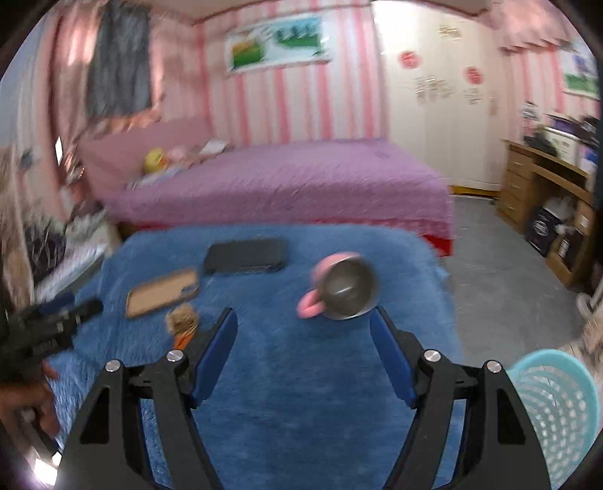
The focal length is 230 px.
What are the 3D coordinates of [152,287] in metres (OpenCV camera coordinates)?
(-0.280, 0.073, 0.364)

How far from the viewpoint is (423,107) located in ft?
5.74

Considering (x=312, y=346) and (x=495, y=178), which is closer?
(x=312, y=346)

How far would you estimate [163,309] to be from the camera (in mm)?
321

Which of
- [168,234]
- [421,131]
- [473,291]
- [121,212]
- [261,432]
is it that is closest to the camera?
[261,432]

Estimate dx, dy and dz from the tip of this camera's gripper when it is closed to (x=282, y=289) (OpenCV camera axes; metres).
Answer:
(-0.031, 0.027, 0.217)

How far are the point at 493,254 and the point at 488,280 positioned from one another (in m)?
0.34

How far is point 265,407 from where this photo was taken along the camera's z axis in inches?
7.52

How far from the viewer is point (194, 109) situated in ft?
8.15

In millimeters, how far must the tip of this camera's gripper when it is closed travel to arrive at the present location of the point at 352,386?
137

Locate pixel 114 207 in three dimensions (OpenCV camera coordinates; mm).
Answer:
(-1274, -271, 1175)

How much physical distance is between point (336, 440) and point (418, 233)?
99.2 cm

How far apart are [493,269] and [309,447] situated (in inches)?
56.10

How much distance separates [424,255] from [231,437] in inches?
16.43

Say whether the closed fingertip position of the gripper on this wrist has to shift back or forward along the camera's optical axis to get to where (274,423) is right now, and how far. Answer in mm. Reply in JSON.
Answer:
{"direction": "forward", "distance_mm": 45}

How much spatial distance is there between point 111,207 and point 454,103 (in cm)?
312.9

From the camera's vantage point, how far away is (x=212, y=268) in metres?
0.39

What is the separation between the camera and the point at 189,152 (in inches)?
90.13

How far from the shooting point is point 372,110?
2.37 meters

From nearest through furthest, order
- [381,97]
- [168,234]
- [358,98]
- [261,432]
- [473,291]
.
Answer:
[261,432] < [168,234] < [473,291] < [381,97] < [358,98]

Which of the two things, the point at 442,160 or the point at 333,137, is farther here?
the point at 333,137

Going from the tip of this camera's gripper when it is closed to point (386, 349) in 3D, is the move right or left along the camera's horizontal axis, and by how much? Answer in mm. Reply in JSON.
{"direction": "right", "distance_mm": 38}

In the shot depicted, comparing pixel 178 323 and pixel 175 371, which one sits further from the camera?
pixel 178 323

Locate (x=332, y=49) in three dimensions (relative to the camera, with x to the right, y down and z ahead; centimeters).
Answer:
(36.7, -238.2, 200.8)

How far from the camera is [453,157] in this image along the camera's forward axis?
1.93 metres

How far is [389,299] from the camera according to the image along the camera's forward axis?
293mm

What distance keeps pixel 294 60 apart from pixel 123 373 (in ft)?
10.23
